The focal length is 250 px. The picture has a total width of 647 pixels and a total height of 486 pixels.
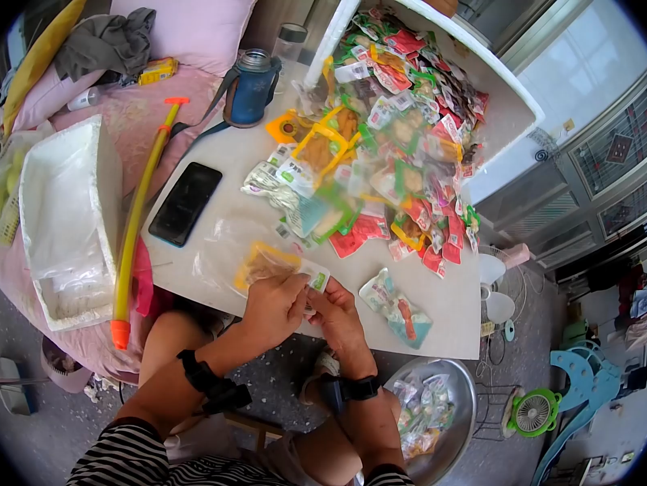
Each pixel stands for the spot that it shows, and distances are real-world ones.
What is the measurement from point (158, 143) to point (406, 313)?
623 millimetres

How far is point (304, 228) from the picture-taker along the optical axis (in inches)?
17.50

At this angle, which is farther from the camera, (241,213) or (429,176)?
(429,176)

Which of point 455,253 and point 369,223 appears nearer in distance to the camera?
point 369,223

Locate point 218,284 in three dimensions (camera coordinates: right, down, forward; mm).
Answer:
(-162, 64, 356)

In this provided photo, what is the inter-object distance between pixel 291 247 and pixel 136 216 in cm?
27.8

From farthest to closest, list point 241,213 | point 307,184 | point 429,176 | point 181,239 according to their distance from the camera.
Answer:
point 429,176, point 307,184, point 241,213, point 181,239

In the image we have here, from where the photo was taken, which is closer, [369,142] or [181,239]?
[181,239]

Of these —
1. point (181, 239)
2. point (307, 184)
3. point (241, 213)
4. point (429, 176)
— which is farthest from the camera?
point (429, 176)

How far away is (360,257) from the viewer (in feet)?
1.570

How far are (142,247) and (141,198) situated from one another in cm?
9.1

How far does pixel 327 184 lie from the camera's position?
487mm

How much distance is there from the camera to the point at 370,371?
1.075 ft

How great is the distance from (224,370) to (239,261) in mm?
167

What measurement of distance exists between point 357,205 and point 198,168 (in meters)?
0.320

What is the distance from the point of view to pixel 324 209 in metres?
0.462

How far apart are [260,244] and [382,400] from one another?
0.310 meters

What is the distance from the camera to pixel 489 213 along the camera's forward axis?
1.272 meters

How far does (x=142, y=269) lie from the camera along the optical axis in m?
0.318

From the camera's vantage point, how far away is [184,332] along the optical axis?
11.72 inches

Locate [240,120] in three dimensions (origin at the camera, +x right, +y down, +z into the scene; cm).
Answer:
(-17.7, -26.1, 46.3)

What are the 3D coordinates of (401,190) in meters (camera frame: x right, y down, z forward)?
(0.162, -0.110, 0.490)

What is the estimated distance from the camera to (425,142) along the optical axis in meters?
0.509
